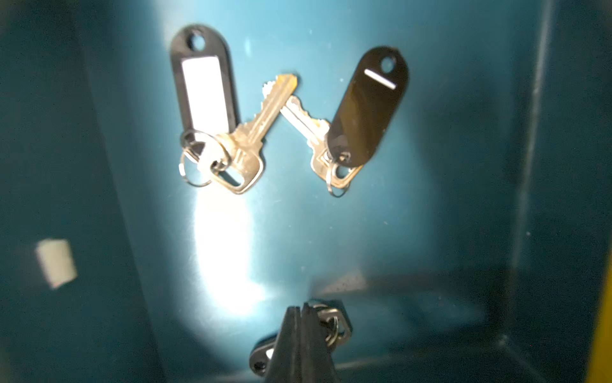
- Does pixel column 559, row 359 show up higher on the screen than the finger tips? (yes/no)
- No.
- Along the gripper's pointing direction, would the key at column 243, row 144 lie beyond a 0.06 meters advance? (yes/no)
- No
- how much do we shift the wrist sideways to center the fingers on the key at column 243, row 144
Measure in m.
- Should be 0.024 meters to the left.
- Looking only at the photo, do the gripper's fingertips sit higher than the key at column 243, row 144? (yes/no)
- No.
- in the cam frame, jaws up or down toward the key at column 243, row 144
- It has to go up to point at the key at column 243, row 144.
